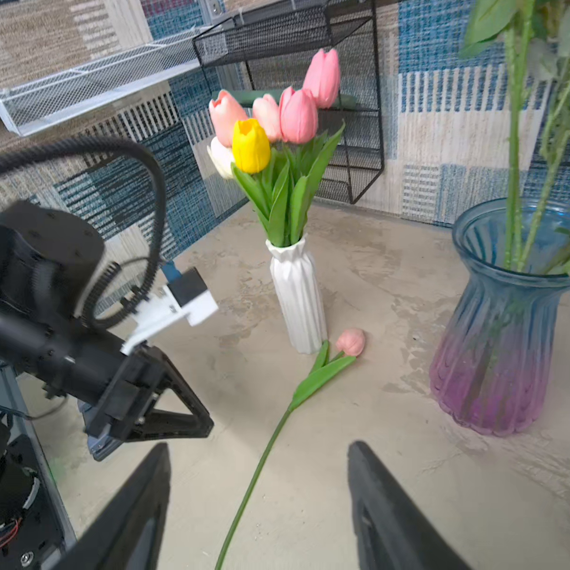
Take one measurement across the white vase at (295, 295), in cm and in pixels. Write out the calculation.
Physical span ≈ 5.5 cm
Opposite edges: (278, 299), (318, 290)
Apparent span = √((318 − 278)² + (299 − 290)²) = 41 px
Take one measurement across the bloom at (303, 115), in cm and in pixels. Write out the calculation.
Physical span ≈ 3.4 cm
Opposite edges: (280, 115), (317, 115)
Apparent span = 317 − 280 = 37 px
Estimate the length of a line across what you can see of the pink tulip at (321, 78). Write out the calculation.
Physical span ≈ 3.2 cm
Opposite edges: (305, 78), (339, 78)
Apparent span = 339 − 305 = 34 px
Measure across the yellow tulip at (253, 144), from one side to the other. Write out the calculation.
Physical span ≈ 3.3 cm
Opposite edges: (232, 150), (268, 141)
Apparent span = √((268 − 232)² + (150 − 141)²) = 37 px
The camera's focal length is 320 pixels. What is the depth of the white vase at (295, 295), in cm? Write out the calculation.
Distance = focal length × physical span ÷ apparent span = 320 × 5.5 ÷ 41 = 42.9 cm
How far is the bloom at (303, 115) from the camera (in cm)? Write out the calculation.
Distance = focal length × physical span ÷ apparent span = 320 × 3.4 ÷ 37 = 29.4 cm
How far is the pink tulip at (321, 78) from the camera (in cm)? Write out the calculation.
Distance = focal length × physical span ÷ apparent span = 320 × 3.2 ÷ 34 = 30.1 cm
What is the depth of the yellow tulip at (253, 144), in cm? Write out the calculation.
Distance = focal length × physical span ÷ apparent span = 320 × 3.3 ÷ 37 = 28.5 cm
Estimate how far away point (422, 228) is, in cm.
64.1
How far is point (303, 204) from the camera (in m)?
0.354
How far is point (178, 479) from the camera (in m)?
0.406
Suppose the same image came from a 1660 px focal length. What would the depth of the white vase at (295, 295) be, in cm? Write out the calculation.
Distance = focal length × physical span ÷ apparent span = 1660 × 5.5 ÷ 41 = 222.7 cm
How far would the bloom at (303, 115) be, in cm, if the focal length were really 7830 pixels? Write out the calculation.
Distance = focal length × physical span ÷ apparent span = 7830 × 3.4 ÷ 37 = 719.5 cm
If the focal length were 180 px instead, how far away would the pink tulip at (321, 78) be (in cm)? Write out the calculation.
Distance = focal length × physical span ÷ apparent span = 180 × 3.2 ÷ 34 = 16.9 cm
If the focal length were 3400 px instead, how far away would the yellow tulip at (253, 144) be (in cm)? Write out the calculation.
Distance = focal length × physical span ÷ apparent span = 3400 × 3.3 ÷ 37 = 303.2 cm
